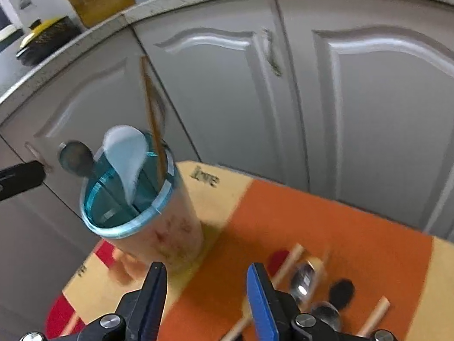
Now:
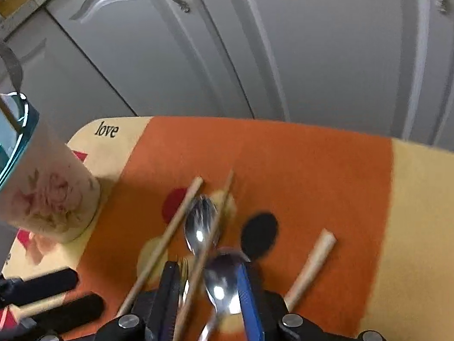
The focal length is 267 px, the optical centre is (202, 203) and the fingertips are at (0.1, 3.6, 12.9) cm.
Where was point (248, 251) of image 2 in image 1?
[334, 305]
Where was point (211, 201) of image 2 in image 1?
[312, 266]
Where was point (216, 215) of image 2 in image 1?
[315, 278]
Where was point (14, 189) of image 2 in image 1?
[152, 228]
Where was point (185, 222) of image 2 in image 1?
[290, 280]
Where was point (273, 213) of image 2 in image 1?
[351, 280]
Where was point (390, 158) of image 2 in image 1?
[430, 250]
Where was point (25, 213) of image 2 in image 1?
[150, 247]
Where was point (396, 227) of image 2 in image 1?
[426, 299]
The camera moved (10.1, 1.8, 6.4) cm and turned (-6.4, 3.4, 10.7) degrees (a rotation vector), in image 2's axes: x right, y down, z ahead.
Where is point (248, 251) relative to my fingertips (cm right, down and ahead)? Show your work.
In image 1: (334, 305)
Lens distortion: too large to triangulate
Depth by eye ≈ 18.9 cm
Right of the camera = (x - centre x) * depth / focal length = (248 - 202) * 18.9 / 267 = 3.3 cm
Down from the camera = (y - centre y) * depth / focal length = (251 - 203) * 18.9 / 267 = 3.4 cm
Offset = (right, down, depth) - fingertips = (3.3, 3.4, 18.9) - (0.1, 3.6, 12.9) = (3.2, -0.2, 6.0) cm
Would closing now pinch that exact spot? no
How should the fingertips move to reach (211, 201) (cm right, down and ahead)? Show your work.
In image 1: (312, 266)
Lens distortion: too large to triangulate
Depth by eye ≈ 20.6 cm
Right of the camera = (x - centre x) * depth / focal length = (211 - 202) * 20.6 / 267 = 0.7 cm
Down from the camera = (y - centre y) * depth / focal length = (201 - 203) * 20.6 / 267 = -0.2 cm
Offset = (right, down, depth) - fingertips = (0.7, -0.2, 20.6) - (0.1, 3.6, 12.9) = (0.6, -3.8, 7.7) cm
Would closing now pinch that exact spot? no
